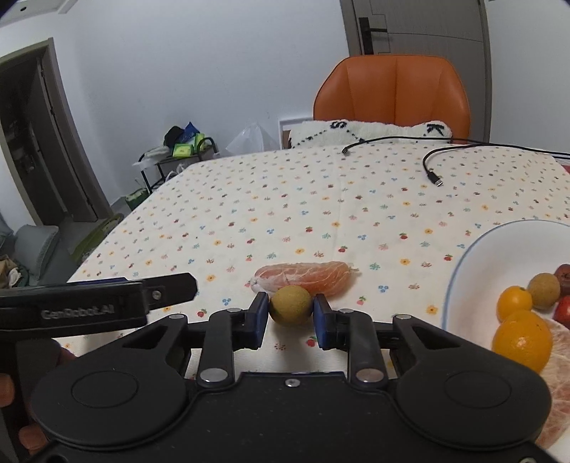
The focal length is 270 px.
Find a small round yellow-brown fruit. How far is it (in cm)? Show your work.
Position in the image: (291, 302)
Edges: (290, 285), (290, 326)
Span in the image = 326 - 285 = 41 px
Physical span ≈ 2.1 cm
Distance = focal length × physical span / span in the image = 270 × 2.1 / 41 = 13.8 cm
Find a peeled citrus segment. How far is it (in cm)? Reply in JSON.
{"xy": [329, 279], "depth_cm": 17.4}
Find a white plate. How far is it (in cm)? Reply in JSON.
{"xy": [515, 251], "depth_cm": 13.9}
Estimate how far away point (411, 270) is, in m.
0.19
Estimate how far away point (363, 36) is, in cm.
114.6
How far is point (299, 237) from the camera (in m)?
0.24
